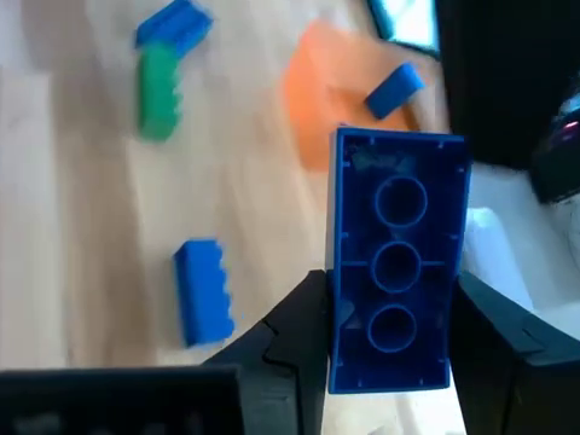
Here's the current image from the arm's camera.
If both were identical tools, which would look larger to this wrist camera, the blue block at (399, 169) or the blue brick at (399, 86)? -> The blue block.
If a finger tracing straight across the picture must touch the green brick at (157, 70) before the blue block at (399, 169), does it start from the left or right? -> Left.
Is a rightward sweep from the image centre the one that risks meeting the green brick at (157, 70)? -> No.
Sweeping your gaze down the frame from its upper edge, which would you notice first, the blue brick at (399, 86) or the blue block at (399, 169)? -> The blue brick.
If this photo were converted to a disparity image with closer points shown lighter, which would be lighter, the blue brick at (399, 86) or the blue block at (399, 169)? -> The blue block.
